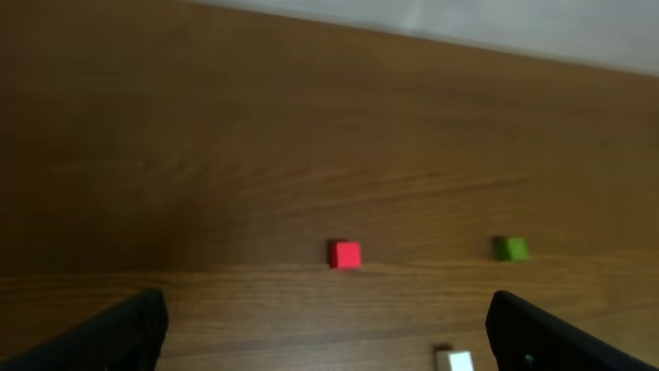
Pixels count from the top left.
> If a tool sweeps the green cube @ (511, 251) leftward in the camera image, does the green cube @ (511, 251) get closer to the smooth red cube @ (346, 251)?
yes
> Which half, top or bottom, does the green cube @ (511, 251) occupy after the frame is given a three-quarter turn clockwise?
top
